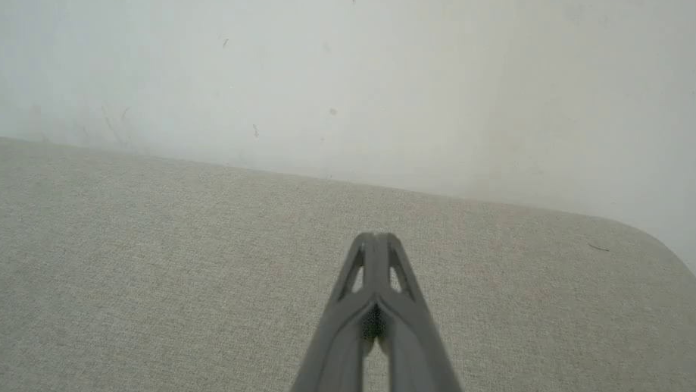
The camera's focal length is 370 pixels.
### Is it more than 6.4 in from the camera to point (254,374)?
Yes.

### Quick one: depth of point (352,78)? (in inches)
Estimated at 20.2 in.

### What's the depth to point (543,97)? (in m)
The camera is 0.469 m from point (543,97).

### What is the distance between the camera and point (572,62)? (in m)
0.437 m from the camera.

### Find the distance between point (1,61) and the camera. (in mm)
632 mm.

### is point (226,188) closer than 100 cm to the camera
Yes.

